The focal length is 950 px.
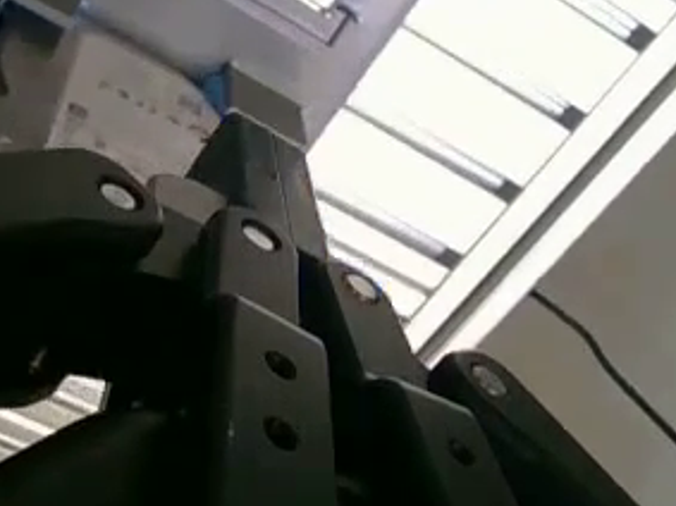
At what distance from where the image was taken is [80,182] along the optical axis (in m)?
0.105

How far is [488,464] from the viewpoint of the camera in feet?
0.311

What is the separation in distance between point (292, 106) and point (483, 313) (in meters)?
0.143

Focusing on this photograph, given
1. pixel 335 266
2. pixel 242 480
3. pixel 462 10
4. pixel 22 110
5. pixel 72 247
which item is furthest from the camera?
pixel 462 10

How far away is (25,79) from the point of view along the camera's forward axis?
27.3 centimetres

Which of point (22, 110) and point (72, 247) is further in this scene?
point (22, 110)

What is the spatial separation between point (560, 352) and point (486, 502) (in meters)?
1.466

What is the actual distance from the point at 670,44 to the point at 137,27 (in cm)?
20.5

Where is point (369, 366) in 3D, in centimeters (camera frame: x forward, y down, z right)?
(10.7, 1.3, 0.3)

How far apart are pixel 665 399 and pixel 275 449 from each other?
1.633 m

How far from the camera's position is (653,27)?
0.373 metres

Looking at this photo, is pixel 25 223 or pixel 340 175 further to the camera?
pixel 340 175

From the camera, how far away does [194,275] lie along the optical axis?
11.0cm

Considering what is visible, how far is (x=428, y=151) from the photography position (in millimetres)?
394

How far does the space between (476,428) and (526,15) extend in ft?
0.952

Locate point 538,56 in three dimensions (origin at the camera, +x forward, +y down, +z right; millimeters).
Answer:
(374, -77, 77)

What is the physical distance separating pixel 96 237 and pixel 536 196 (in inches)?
12.99

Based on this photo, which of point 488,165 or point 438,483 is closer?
point 438,483

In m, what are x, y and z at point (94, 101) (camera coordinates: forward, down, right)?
(0.290, -0.048, -0.077)

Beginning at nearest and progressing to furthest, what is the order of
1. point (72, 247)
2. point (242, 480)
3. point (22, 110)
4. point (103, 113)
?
point (242, 480) < point (72, 247) < point (22, 110) < point (103, 113)

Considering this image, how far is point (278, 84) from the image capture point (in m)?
0.357

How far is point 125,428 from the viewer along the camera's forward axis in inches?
3.34

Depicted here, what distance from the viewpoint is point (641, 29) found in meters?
0.374
